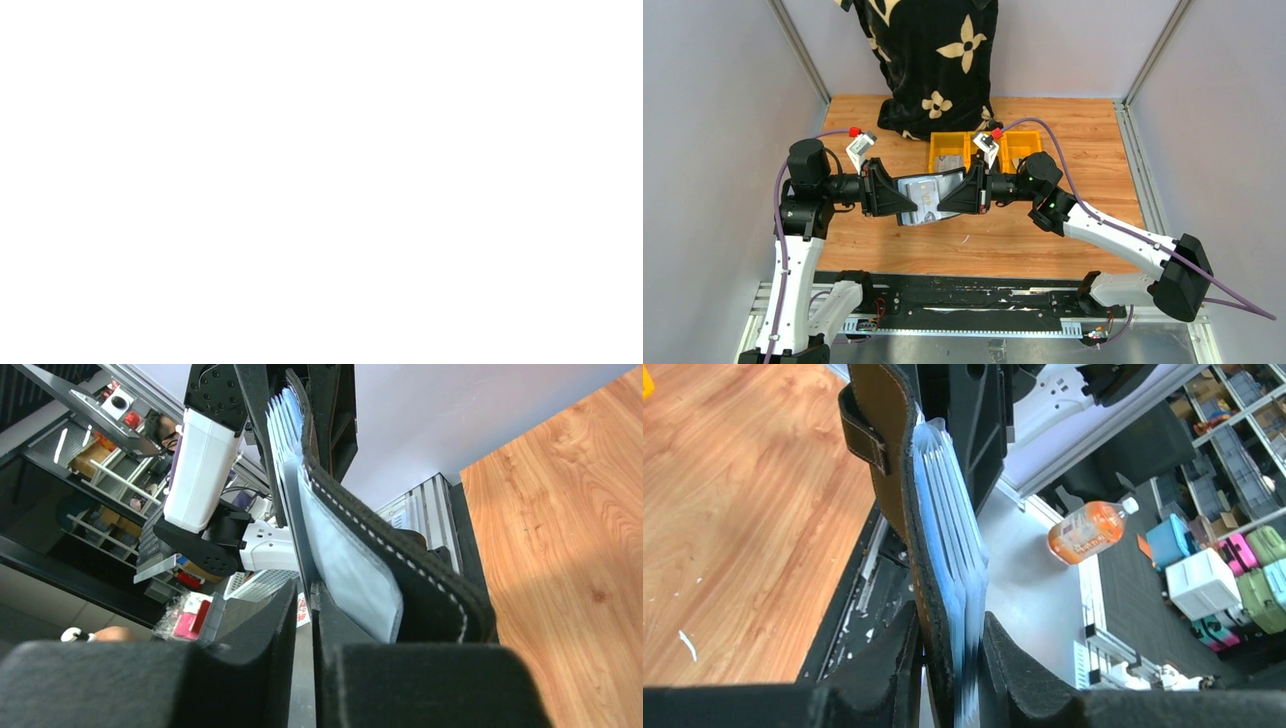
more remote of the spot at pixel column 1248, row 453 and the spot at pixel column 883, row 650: the spot at pixel column 1248, row 453
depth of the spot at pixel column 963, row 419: 174 millimeters
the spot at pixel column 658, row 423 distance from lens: 485 millimeters
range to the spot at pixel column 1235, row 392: 4859 millimeters
